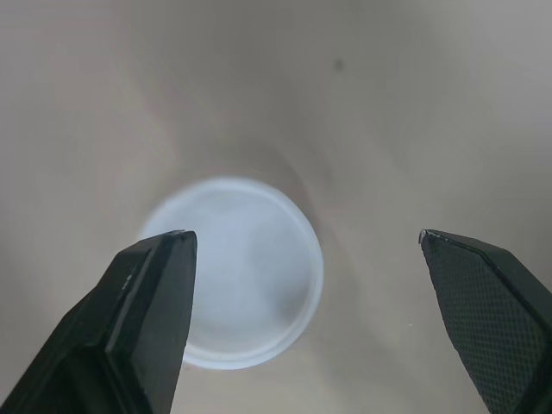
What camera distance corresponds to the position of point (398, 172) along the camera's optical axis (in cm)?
13.7

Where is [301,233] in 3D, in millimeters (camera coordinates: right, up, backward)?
(10, -9, -133)

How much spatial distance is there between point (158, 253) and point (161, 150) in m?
0.071

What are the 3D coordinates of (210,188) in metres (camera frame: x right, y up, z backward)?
(-0.026, 0.008, -0.133)

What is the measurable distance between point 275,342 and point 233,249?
3.7cm

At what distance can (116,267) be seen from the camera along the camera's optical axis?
6.8 centimetres

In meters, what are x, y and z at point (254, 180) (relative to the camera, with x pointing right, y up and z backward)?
(-0.009, 0.011, -0.134)

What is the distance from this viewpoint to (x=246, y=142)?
5.34 inches

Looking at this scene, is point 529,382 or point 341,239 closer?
point 529,382

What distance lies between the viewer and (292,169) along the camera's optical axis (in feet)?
0.445

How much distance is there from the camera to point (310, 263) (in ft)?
0.431

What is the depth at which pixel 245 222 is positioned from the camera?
0.132 m

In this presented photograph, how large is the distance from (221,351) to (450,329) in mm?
76

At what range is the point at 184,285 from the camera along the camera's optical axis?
8.7 cm

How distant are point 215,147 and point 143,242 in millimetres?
65

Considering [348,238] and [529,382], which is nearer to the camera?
[529,382]

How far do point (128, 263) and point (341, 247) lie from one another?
8.4 cm

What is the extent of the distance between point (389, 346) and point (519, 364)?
0.060m

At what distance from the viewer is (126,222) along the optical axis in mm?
130

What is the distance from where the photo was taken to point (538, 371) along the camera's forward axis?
5.9 cm
